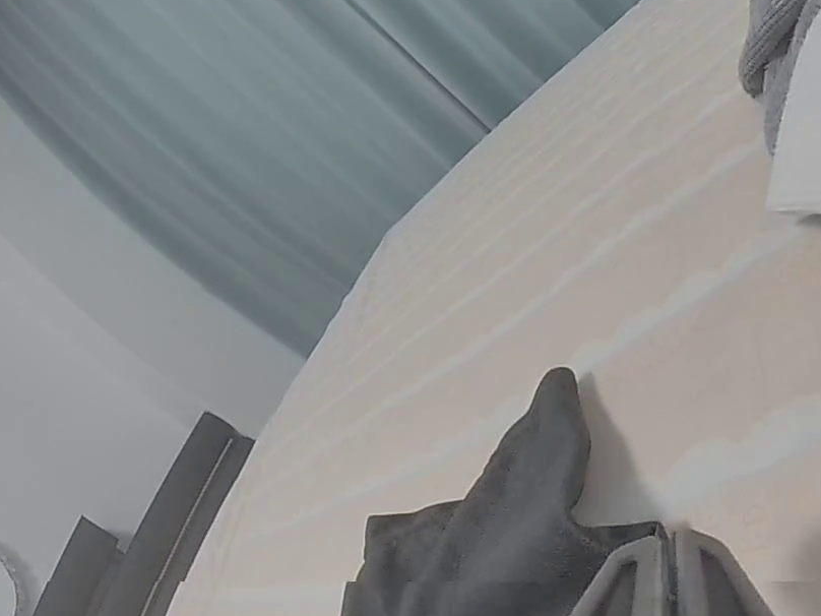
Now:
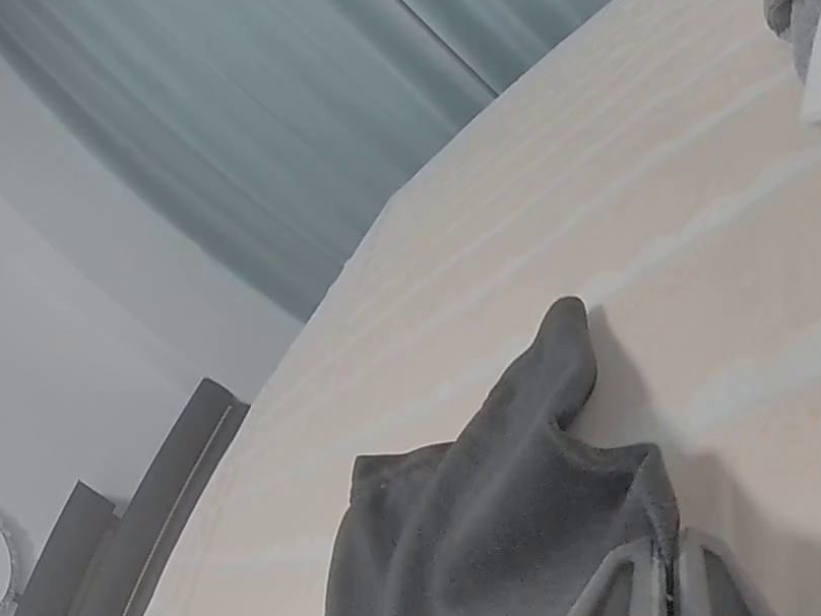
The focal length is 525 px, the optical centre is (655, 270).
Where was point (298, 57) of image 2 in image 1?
[291, 94]
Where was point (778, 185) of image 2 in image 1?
[750, 265]
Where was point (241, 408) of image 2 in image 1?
[242, 443]
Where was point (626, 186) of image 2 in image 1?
[612, 251]
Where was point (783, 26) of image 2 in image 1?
[757, 92]
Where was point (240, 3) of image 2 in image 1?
[232, 42]
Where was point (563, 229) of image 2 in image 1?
[555, 290]
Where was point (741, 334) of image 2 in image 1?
[714, 415]
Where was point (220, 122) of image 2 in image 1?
[216, 159]
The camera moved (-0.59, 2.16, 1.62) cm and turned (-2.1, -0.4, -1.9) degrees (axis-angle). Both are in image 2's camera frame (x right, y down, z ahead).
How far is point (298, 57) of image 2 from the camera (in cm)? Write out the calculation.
In image 1: (291, 94)
Lens distortion: too large to triangulate
Depth ≈ 141.4 cm
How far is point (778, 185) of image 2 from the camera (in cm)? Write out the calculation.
In image 1: (750, 265)
Lens distortion: small
With the camera's turn undone = (750, 265) rotated by (2.1, 0.4, 1.9) degrees = (754, 249)
Disparity in y = 249 − 185 = 64 px
Pixels from centre = 249 − 270 = -21 px
Depth = (focal length × move down − pixels from centre × move ahead) ÷ disparity = (525 × 2.16 − (-21) × 1.62) ÷ 64 = (1134 − (-34.02)) ÷ 64 = 1168.02 ÷ 64 = 18.3 cm
